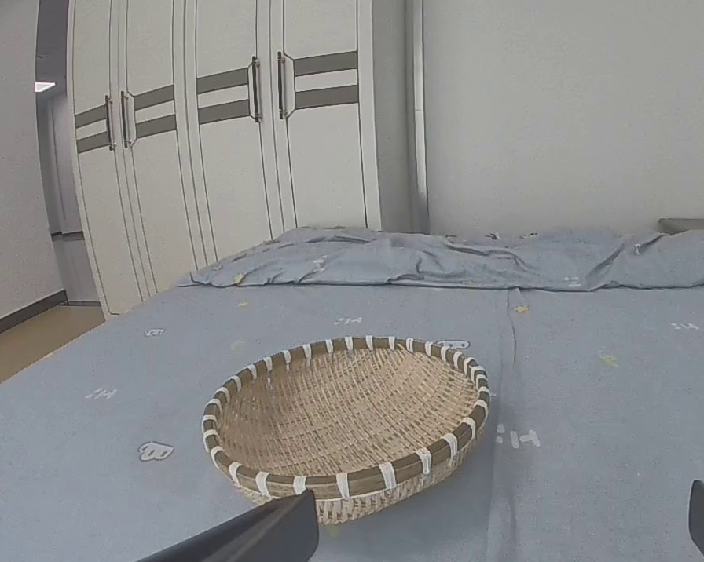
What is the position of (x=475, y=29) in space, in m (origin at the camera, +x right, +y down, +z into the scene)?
(0.483, -1.155, 1.633)

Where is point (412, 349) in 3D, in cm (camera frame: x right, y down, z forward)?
(7.2, 8.4, 49.8)

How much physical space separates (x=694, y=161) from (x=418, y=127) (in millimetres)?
1339

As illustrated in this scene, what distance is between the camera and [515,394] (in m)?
0.46

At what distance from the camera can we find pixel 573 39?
1489 millimetres

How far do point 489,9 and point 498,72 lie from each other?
11.90 inches

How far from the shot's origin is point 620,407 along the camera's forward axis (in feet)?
1.26

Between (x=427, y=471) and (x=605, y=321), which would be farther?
(x=605, y=321)

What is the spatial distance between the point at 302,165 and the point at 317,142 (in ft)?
0.33

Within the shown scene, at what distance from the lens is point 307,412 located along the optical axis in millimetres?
487

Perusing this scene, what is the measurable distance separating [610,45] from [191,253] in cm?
206.7

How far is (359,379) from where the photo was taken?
515mm

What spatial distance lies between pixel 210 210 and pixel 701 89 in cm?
224.6

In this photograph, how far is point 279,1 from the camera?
138.8 centimetres

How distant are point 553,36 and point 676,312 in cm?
152.3

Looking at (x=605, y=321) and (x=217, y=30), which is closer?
(x=605, y=321)

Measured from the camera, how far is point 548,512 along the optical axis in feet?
0.93

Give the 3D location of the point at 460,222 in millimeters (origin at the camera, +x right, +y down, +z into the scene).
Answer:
(504, -286, 1908)

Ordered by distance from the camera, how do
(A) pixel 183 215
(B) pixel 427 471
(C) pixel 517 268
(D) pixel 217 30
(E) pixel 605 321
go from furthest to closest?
1. (A) pixel 183 215
2. (D) pixel 217 30
3. (C) pixel 517 268
4. (E) pixel 605 321
5. (B) pixel 427 471

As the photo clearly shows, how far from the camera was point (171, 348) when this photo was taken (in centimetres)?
76.9

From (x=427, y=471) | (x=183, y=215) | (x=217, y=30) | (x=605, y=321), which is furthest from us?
(x=183, y=215)

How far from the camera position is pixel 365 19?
1.31m

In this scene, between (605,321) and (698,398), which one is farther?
(605,321)
